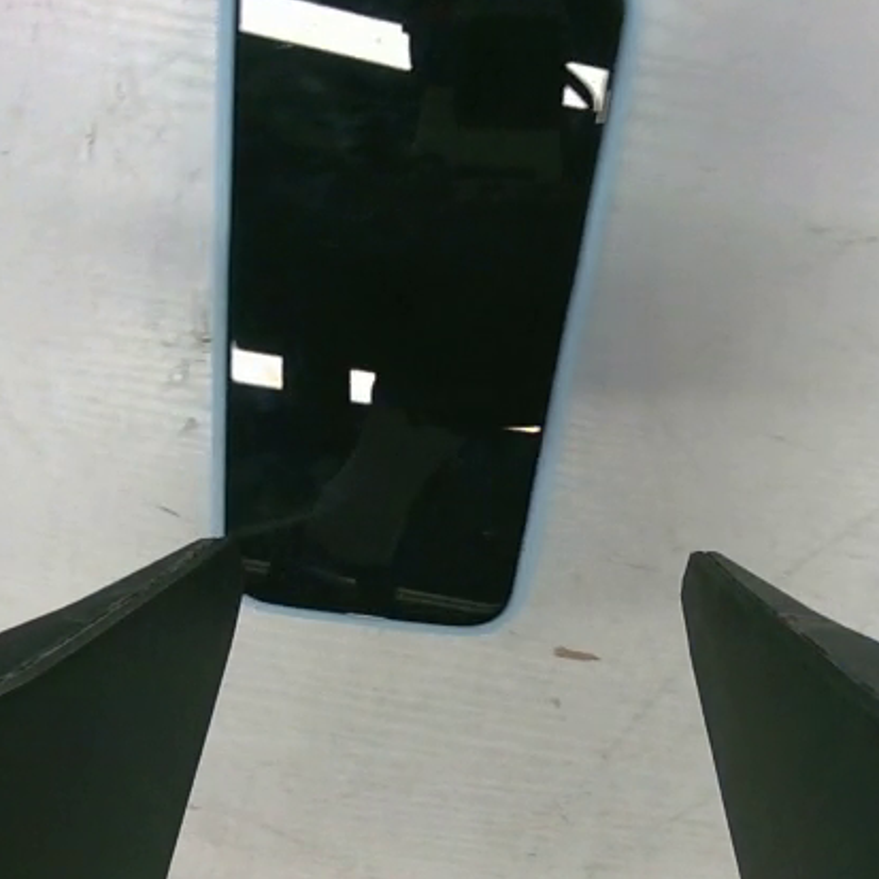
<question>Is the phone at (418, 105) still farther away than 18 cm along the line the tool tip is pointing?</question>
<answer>nope</answer>
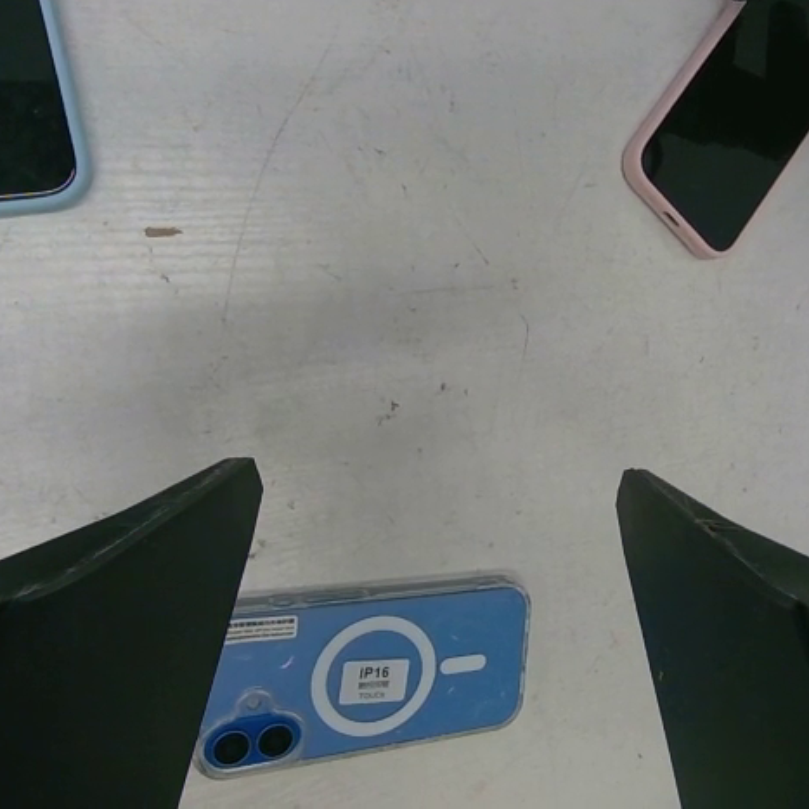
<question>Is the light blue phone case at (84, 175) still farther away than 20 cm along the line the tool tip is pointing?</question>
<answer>nope</answer>
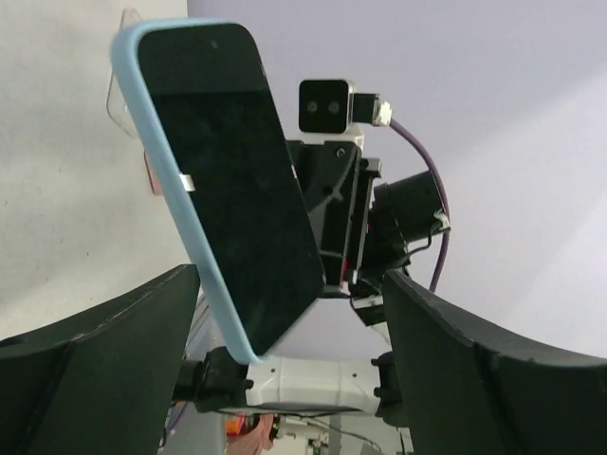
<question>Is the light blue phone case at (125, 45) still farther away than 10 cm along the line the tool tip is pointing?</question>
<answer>nope</answer>
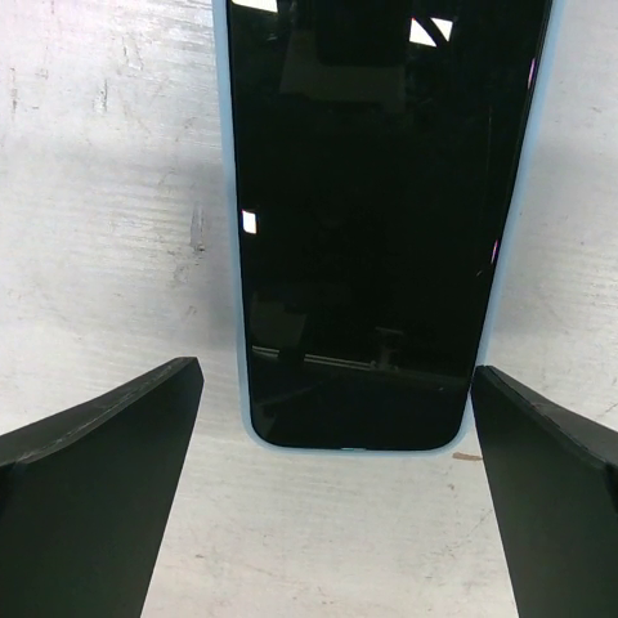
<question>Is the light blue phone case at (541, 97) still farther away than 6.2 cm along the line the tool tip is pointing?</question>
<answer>nope</answer>
